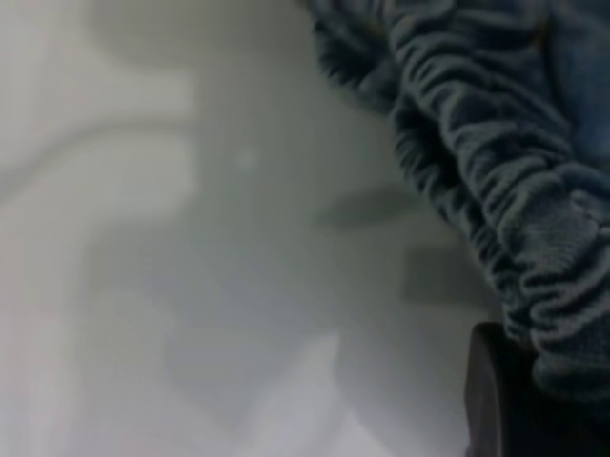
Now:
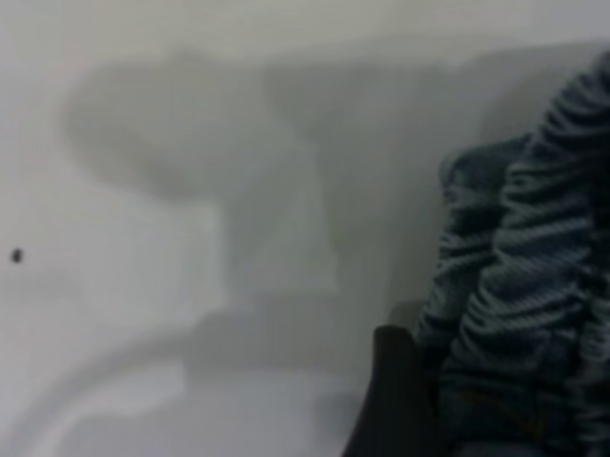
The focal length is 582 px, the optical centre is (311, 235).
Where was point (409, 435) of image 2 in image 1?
on the gripper
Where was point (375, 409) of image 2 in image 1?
on the gripper
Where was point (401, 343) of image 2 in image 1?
on the gripper
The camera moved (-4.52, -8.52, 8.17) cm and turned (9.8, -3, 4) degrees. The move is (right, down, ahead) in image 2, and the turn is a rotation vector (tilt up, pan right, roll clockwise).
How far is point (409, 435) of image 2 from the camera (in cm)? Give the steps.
In image 1: it moves with the camera, so can't triangulate
Depth by eye ≈ 8.6 cm
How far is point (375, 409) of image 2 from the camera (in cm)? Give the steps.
In image 1: it moves with the camera, so can't triangulate
Depth by eye ≈ 9.3 cm
